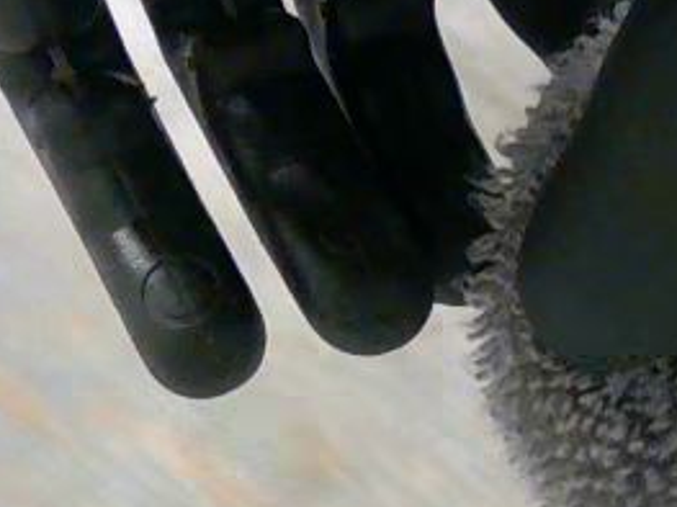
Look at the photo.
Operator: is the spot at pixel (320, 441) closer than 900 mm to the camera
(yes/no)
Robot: Yes
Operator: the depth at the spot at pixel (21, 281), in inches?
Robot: 28.9 in
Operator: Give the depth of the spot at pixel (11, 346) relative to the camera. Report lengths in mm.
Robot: 721 mm
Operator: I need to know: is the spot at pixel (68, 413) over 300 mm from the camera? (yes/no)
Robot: Yes
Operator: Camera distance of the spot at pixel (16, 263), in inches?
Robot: 29.0 in
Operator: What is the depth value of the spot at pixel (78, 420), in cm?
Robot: 69.8 cm
